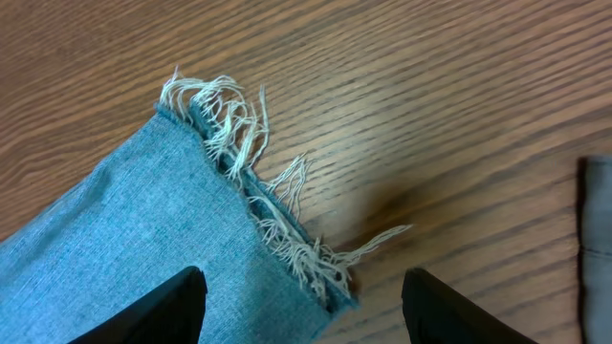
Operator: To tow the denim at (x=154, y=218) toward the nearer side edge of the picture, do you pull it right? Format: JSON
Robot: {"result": "no"}
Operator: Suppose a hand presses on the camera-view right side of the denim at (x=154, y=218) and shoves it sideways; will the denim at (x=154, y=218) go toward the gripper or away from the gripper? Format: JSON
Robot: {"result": "away from the gripper"}
